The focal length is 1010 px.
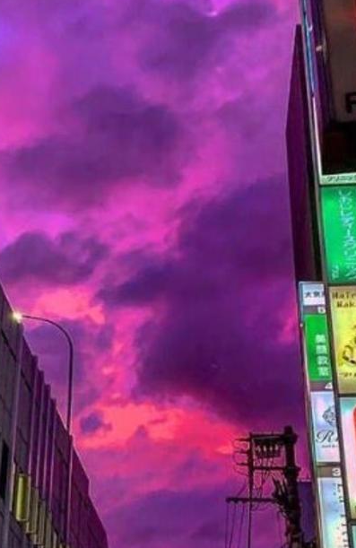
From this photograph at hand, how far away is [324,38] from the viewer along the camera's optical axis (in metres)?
7.29

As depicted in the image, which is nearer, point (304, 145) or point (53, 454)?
point (304, 145)

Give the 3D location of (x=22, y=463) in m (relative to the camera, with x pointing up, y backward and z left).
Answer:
(-7.64, -40.31, 6.26)

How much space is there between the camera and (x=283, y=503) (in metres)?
30.2

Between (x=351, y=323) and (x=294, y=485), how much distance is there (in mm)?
11220

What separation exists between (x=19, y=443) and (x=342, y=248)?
74.1ft

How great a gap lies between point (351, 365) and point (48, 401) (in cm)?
2840

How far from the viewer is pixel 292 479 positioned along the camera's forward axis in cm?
2993

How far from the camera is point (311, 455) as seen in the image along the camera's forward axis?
22.1 meters

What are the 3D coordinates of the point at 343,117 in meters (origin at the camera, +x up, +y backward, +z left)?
(1.03, -6.76, -1.09)

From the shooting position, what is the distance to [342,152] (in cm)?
690

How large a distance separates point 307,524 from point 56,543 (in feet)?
40.7

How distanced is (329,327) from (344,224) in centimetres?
243

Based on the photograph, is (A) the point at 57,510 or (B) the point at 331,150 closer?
(B) the point at 331,150

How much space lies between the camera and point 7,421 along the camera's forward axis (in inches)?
1502

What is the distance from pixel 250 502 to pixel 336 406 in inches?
842

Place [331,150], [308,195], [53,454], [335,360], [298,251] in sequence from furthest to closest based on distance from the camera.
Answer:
1. [53,454]
2. [298,251]
3. [308,195]
4. [335,360]
5. [331,150]

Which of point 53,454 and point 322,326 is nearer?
point 322,326

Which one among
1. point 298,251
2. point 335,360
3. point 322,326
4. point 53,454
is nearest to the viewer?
point 335,360

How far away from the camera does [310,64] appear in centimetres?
841

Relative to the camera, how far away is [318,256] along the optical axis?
1121 inches

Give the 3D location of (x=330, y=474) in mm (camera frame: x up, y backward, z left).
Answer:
(-4234, -21282, -3212)

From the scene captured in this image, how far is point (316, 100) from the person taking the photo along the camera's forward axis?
295 inches
